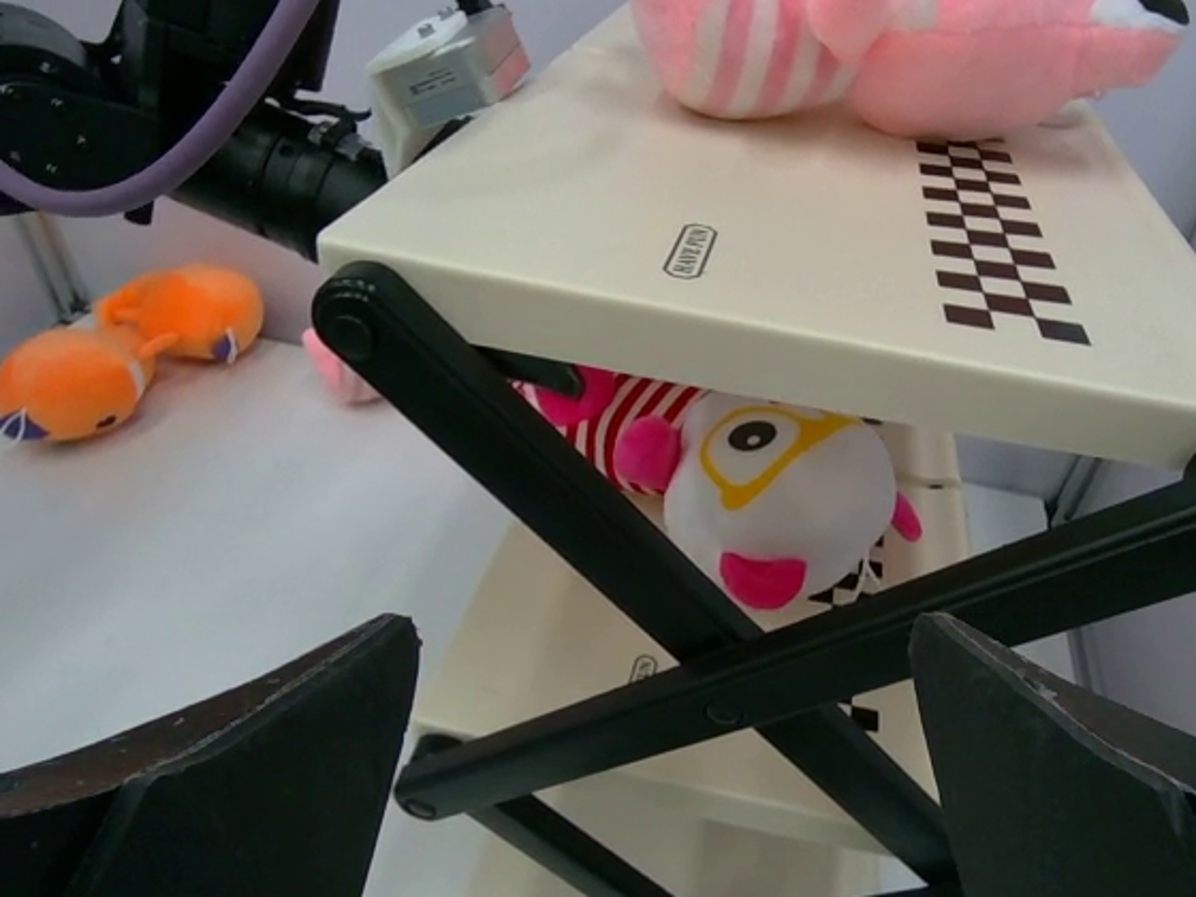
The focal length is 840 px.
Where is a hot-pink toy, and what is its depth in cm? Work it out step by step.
Location: (966, 69)
Endpoints: (656, 68), (1158, 68)
Size in pixels = 1158 - 656 = 502 px
Actual size: about 17.1 cm
Distance = focal length * actual size / size in pixels = 840 * 17.1 / 502 = 28.6 cm
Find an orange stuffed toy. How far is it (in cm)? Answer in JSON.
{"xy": [73, 381], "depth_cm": 74.5}
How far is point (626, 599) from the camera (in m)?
0.246
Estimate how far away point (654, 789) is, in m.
0.334
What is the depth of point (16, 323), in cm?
96.3
